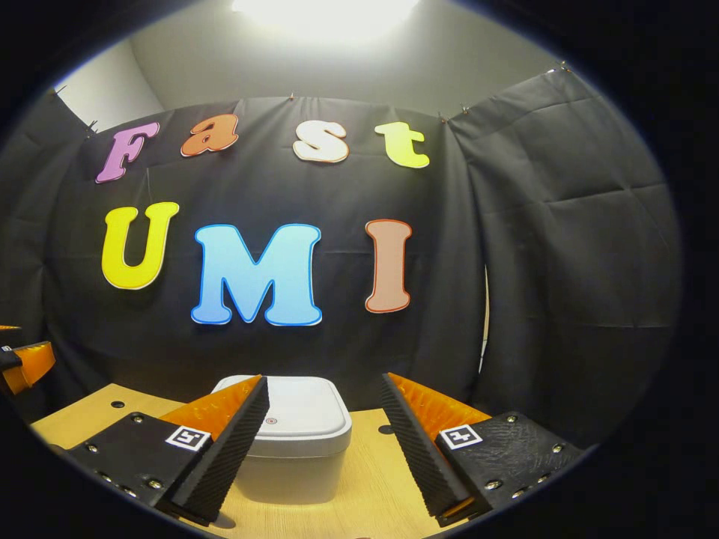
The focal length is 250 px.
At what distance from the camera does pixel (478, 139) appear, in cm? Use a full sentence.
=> The camera sees pixel (478, 139) at a depth of 70.8 cm.
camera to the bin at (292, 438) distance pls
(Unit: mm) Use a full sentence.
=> Along the camera's viewing axis, the bin at (292, 438) is 198 mm out.
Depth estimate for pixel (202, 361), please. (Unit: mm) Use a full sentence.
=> Seen from the camera, pixel (202, 361) lies at a depth of 518 mm.
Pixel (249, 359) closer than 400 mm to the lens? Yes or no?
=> No.
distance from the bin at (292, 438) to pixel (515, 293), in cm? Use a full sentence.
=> The straight-line distance between the bin at (292, 438) and pixel (515, 293) is 66.5 cm.
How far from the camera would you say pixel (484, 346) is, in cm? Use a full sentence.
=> Seen from the camera, pixel (484, 346) lies at a depth of 67.5 cm.
